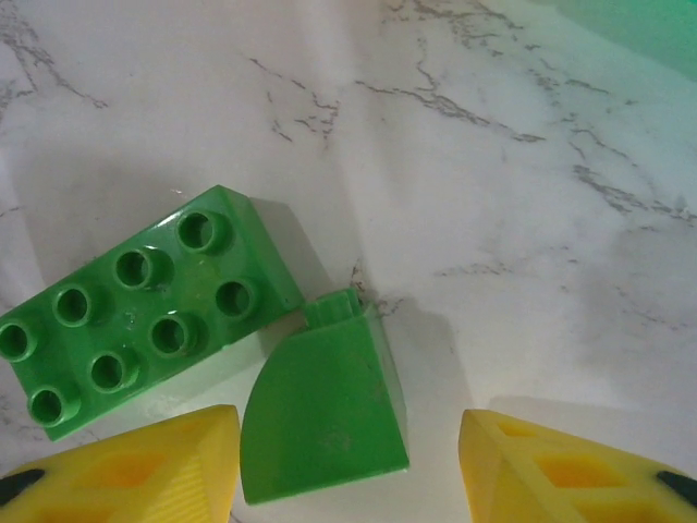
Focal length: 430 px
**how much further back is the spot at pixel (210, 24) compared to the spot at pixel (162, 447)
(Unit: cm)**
3.9

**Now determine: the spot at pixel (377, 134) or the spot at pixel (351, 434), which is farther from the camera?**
spot at pixel (377, 134)

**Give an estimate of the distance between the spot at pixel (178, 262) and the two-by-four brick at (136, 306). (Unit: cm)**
1.3

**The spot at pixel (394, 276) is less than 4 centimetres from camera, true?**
No

